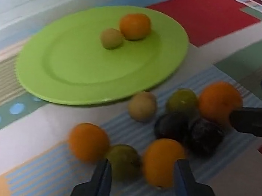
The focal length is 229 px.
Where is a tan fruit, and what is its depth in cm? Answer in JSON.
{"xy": [142, 106], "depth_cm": 19.7}
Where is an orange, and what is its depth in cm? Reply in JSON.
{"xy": [162, 161], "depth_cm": 15.0}
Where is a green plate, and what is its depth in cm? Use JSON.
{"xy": [69, 74], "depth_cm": 25.3}
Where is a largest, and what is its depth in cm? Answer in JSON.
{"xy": [219, 102], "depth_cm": 17.8}
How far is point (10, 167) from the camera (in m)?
0.178
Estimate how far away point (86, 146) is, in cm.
16.6
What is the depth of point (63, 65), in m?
0.267
